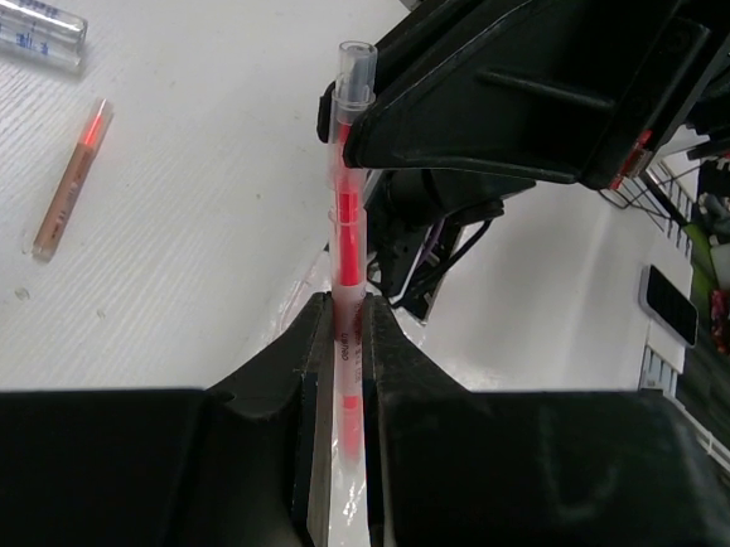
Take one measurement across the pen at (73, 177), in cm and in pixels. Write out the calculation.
Real size: about 12.1 cm
Endpoints: (39, 259), (106, 100)
Size in pixels = sqrt((106 - 39)^2 + (259 - 100)^2) = 173 px
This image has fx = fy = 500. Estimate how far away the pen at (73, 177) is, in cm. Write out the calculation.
Distance from the camera = focal length * real size / size in pixels = 500 * 12.1 / 173 = 35.0 cm
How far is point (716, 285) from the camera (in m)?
2.903
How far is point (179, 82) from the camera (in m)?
0.390
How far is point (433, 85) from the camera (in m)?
0.108
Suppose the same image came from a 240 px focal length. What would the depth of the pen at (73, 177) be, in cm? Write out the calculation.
Distance from the camera = focal length * real size / size in pixels = 240 * 12.1 / 173 = 16.8 cm
